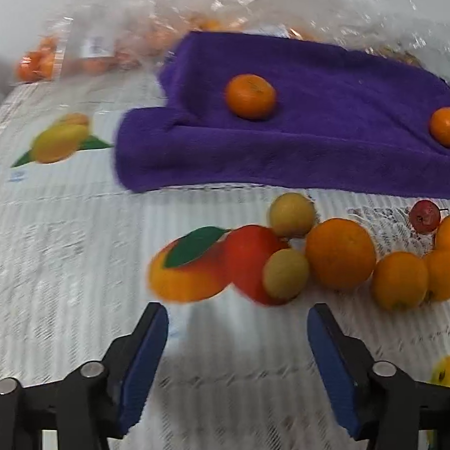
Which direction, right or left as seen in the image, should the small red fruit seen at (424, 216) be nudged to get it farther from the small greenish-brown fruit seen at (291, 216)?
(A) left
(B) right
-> (B) right
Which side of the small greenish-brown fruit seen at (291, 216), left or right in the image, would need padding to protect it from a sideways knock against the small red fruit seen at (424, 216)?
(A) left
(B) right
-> (B) right
